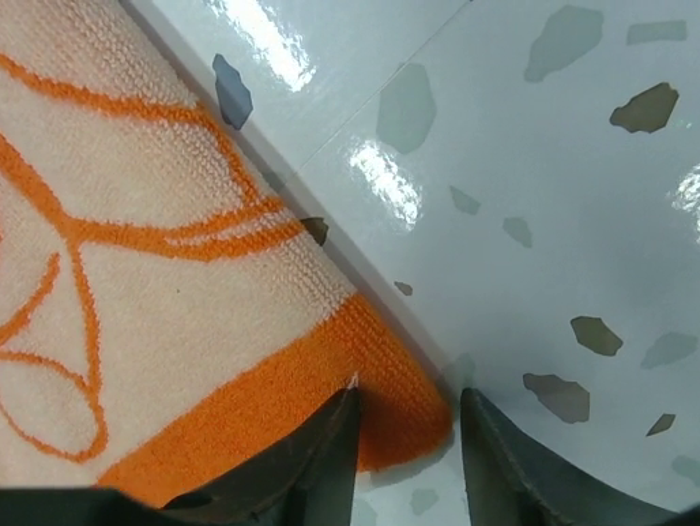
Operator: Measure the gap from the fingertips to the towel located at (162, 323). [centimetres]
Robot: Right now, the towel is 7.4 centimeters from the gripper tips.
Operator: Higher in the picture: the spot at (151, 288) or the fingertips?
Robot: In the picture, the spot at (151, 288) appears higher than the fingertips.
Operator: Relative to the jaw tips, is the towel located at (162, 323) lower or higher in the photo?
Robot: In the photo, the towel located at (162, 323) appears higher than the jaw tips.
